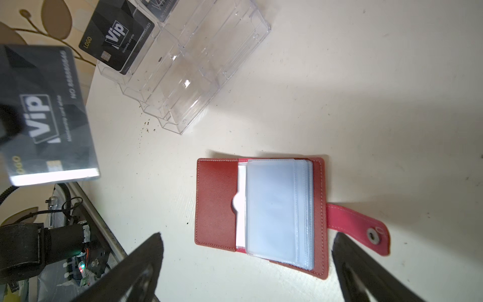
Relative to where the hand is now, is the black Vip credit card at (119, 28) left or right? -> Left.
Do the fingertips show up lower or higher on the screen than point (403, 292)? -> Higher.
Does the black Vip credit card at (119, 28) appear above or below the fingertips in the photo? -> Above.
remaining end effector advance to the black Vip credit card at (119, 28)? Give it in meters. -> About 0.201 meters.
